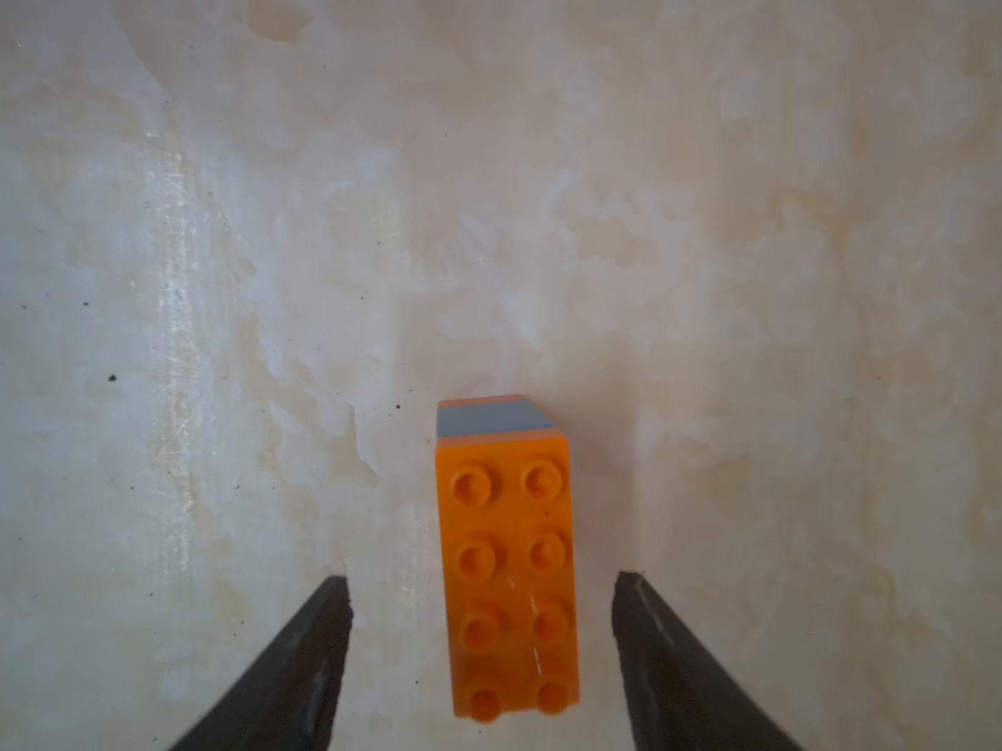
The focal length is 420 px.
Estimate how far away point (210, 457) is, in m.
0.148
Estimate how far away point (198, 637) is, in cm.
15.3
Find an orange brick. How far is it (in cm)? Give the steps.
Pixel: (502, 462)
Endpoints: (443, 563), (571, 554)
Apparent size = sqrt((571 - 443)^2 + (563 - 554)^2) = 128 px
Physical size ≈ 3.0 cm
Distance = focal length * physical size / apparent size = 420 * 3.0 / 128 = 9.8 cm
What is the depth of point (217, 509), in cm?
15.0
